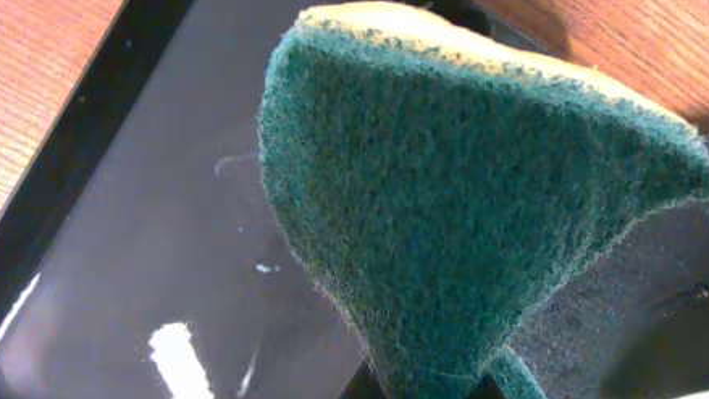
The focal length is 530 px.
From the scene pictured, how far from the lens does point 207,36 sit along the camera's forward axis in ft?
0.798

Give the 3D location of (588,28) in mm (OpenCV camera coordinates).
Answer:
(122, -90, 259)

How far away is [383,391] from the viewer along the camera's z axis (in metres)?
0.074

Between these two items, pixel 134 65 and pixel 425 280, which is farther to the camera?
pixel 134 65

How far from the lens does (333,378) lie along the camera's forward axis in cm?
26.3

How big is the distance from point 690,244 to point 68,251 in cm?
31.2

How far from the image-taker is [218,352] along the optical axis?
25.8 centimetres

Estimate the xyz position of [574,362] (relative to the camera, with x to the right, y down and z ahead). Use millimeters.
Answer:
(118, 88, 271)

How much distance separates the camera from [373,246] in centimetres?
6.9

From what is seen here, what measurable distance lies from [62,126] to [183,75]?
5.5cm

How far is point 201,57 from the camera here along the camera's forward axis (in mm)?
244

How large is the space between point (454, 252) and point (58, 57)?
0.234m

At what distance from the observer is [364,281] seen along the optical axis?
0.071 m

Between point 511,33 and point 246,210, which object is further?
point 246,210

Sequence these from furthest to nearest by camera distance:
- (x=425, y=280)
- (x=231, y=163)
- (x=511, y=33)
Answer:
(x=231, y=163) → (x=511, y=33) → (x=425, y=280)

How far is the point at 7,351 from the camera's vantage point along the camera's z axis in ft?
0.820

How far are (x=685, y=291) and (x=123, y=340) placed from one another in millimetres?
290

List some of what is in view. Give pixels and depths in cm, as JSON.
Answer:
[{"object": "green sponge", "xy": [451, 204], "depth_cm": 6.5}]
